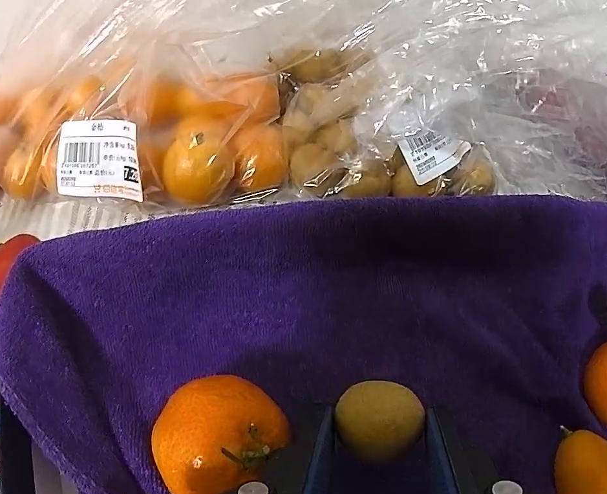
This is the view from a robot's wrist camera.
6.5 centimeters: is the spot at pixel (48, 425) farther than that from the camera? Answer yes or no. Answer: yes
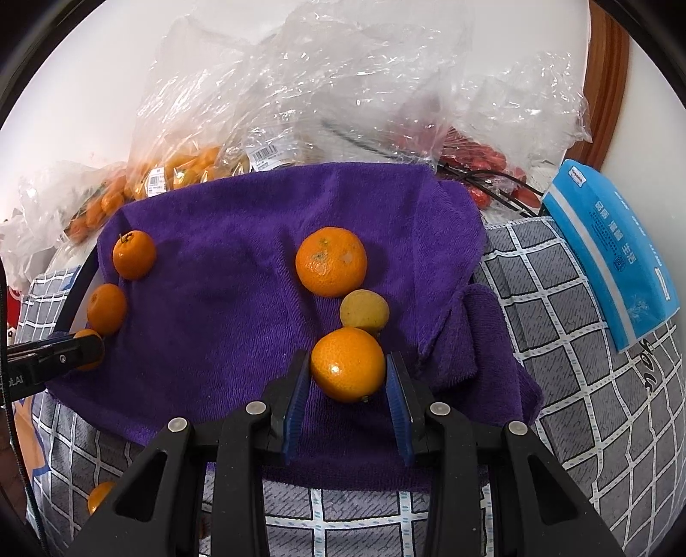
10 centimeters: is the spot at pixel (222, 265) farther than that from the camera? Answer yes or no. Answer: yes
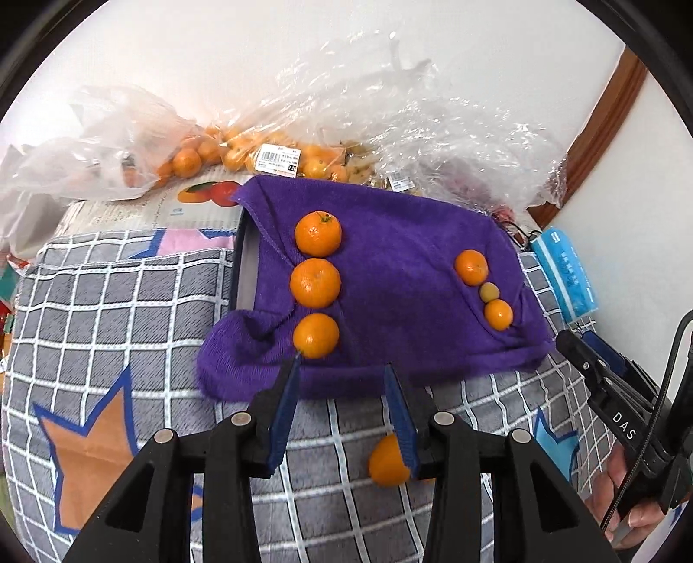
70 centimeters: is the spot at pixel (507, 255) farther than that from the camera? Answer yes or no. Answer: no
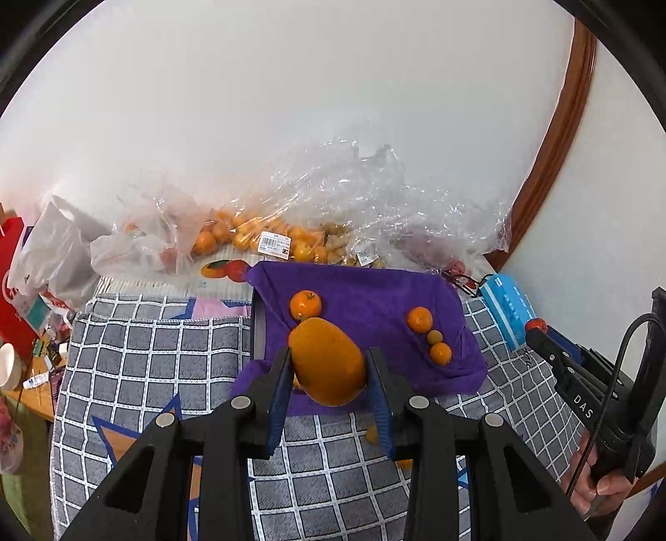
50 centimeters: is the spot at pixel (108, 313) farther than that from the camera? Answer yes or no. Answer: no
